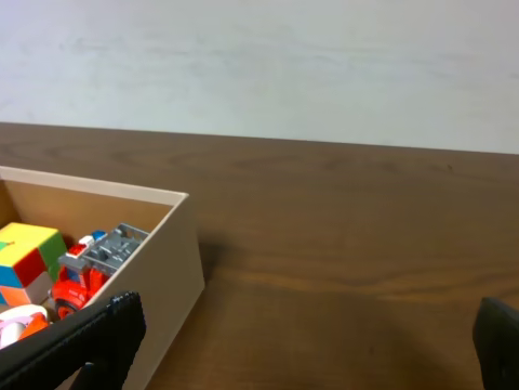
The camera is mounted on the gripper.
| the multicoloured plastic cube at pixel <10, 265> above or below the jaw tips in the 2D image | above |
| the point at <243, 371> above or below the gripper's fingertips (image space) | below |
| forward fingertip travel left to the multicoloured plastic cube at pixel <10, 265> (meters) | 0.148 |
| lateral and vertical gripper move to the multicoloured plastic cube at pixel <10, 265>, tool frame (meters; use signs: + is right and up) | (-0.229, -0.092) |
